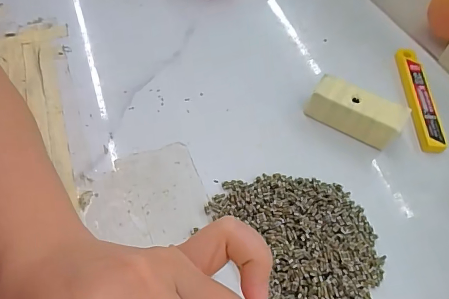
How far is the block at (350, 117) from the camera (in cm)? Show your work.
Edges: (312, 91), (402, 131)
Physical size ≈ 7.4 cm
Size in pixels = √((402 - 312)² + (131 - 91)²) = 98 px
Focal length ≈ 380 px
Distance from the camera = focal length × physical size / size in pixels = 380 × 7.4 / 98 = 28.7 cm
